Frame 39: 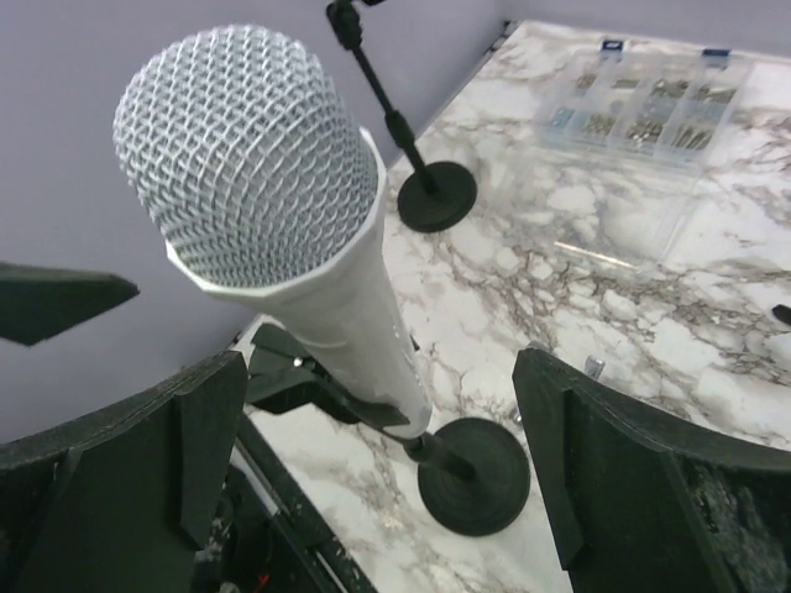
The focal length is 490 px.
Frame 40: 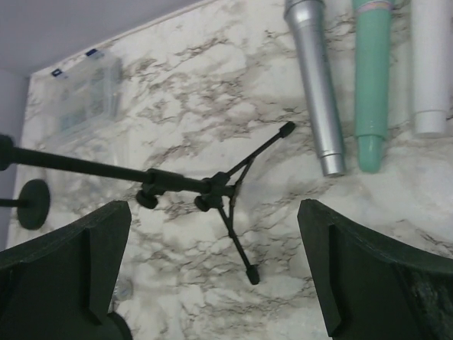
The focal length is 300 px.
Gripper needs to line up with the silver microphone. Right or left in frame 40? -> right
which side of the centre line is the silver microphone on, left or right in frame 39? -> left
